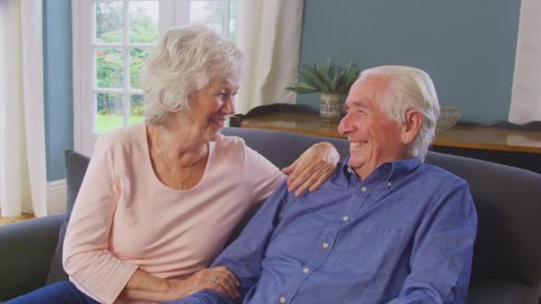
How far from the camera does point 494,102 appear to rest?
2702 millimetres

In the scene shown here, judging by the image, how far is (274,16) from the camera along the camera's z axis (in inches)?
117

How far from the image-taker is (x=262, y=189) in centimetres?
157

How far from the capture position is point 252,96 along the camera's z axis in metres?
3.11

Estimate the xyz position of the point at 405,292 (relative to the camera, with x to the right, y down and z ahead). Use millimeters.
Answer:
(293, 306, 1156)

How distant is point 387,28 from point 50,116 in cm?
237

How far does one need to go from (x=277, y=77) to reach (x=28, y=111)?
1646 millimetres

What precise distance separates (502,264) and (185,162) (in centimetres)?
88

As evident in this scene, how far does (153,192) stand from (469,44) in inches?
77.2

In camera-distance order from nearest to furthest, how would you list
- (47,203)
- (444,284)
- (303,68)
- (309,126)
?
(444,284) < (309,126) < (303,68) < (47,203)

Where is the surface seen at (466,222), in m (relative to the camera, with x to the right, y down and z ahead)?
(0.46, 0.16, 1.23)

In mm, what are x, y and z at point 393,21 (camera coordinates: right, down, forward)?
(662, -704, 2863)

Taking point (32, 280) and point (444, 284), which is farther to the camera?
point (32, 280)

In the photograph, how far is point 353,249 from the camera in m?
1.31

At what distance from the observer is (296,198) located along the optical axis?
1506 millimetres

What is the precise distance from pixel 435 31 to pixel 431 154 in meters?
1.44

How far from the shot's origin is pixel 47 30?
364 centimetres

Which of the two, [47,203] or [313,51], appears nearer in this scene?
[313,51]

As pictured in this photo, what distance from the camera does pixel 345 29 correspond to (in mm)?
2976

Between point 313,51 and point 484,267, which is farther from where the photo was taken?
point 313,51

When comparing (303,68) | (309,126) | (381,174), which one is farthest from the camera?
(303,68)

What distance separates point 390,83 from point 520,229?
489 mm

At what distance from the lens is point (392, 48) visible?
114 inches
